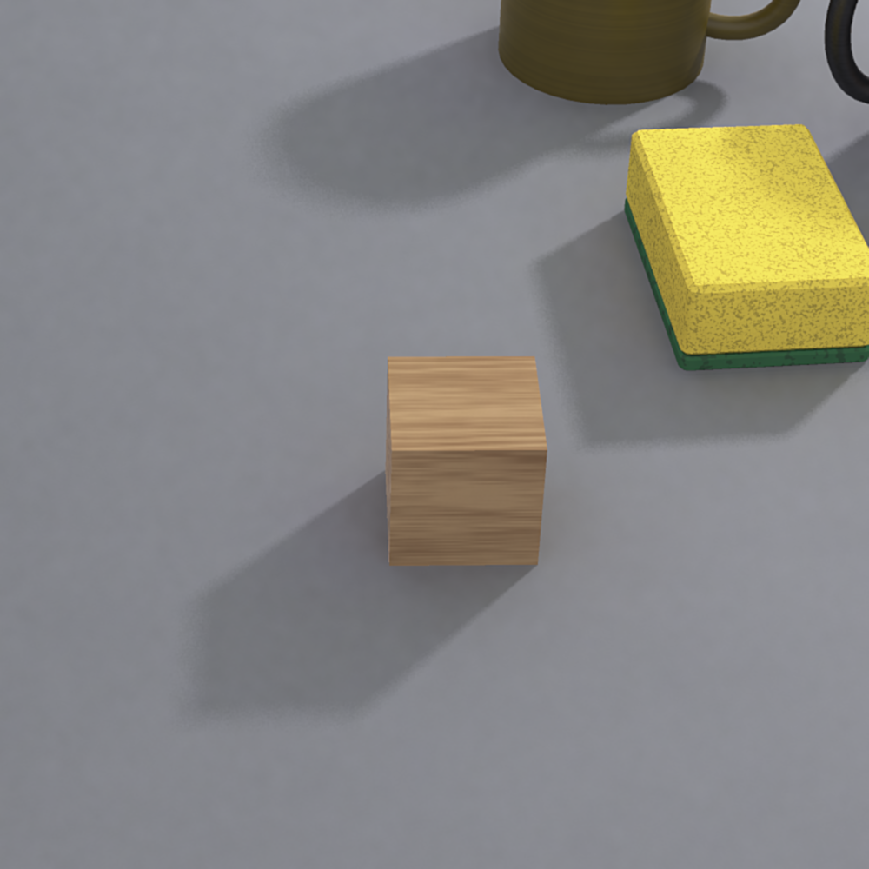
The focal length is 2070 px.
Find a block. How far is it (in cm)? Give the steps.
Pixel: (464, 461)
Opposite edges: (466, 356), (466, 564)
Apparent size = 564 - 356 = 208 px
Actual size ≈ 6.2 cm
Distance = focal length × actual size / apparent size = 2070 × 6.2 / 208 = 61.7 cm
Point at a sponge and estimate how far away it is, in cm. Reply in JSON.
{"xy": [748, 248], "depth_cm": 69.3}
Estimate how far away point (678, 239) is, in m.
0.696
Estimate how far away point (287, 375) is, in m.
0.688
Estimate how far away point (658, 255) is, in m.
0.718
